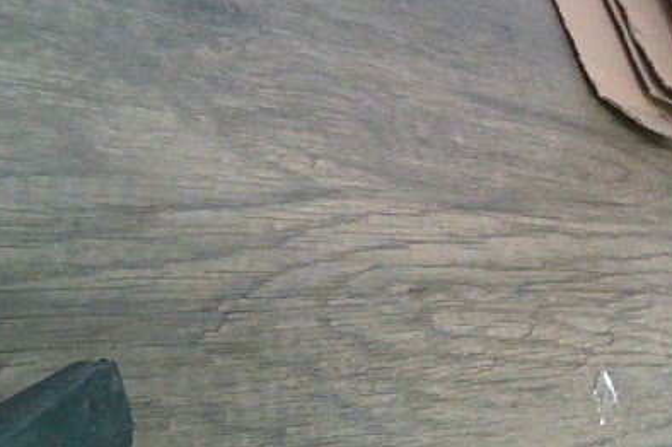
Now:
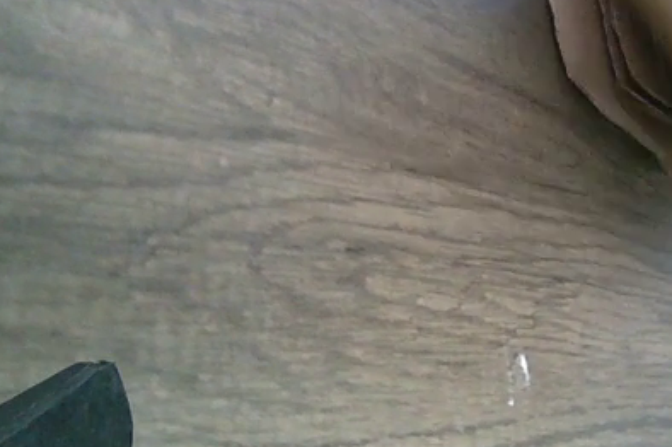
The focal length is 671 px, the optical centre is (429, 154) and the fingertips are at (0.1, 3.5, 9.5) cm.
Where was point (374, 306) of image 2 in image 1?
[445, 342]
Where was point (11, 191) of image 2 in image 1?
[90, 279]
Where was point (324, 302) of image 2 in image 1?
[395, 344]
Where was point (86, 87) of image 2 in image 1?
[144, 176]
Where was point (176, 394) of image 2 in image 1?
out of view
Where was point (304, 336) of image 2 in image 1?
[381, 380]
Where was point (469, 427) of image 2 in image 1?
out of view
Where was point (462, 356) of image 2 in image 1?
[543, 381]
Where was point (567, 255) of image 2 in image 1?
[632, 267]
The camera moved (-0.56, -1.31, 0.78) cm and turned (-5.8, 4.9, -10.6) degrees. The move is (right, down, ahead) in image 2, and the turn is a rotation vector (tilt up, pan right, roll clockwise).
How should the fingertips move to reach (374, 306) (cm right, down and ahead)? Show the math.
Match in image 1: (445, 342)
Lens distortion: small
With the camera's turn undone = (445, 342) rotated by (5.8, -4.9, 10.6) degrees = (360, 266)
Disparity in y = 266 − 306 = -40 px
Pixels from centre = 266 − 154 = 112 px
Depth = (focal length × move down − pixels from centre × move ahead) ÷ disparity = (671 × (-1.31) − 112 × 0.78) ÷ (-40) = (-879.01 − 87.36) ÷ (-40) = -966.37 ÷ (-40) = 24.2 cm
Right of the camera = (x − centre x) × depth ÷ focal length = (374 − 429) × 24.2 ÷ 671 = -2.0 cm
Down from the camera = (y − centre y) × depth ÷ focal length = (306 − 154) × 24.2 ÷ 671 = 5.5 cm
Offset = (right, down, depth) − fingertips = (-2.0, 5.5, 24.2) − (0.1, 3.5, 9.5) = (-2.1, 2.0, 14.7) cm
Would the fingertips close on that exact spot? no
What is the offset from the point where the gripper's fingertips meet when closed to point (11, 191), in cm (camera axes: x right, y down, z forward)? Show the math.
Match in image 1: (90, 279)
Lens distortion: small
With the camera's turn undone = (90, 279) rotated by (5.8, -4.9, 10.6) degrees = (6, 142)
Disparity in y = 142 − 191 = -49 px
Pixels from centre = 142 − 154 = -12 px
Depth = (focal length × move down − pixels from centre × move ahead) ÷ disparity = (671 × (-1.31) − (-12) × 0.78) ÷ (-49) = (-879.01 − (-9.36)) ÷ (-49) = -869.65 ÷ (-49) = 17.7 cm
Right of the camera ≈ -11.2 cm
Down from the camera ≈ 1.0 cm
Offset = (right, down, depth) − fingertips = (-11.2, 1.0, 17.7) − (0.1, 3.5, 9.5) = (-11.3, -2.5, 8.2) cm
Would the fingertips close on that exact spot? no
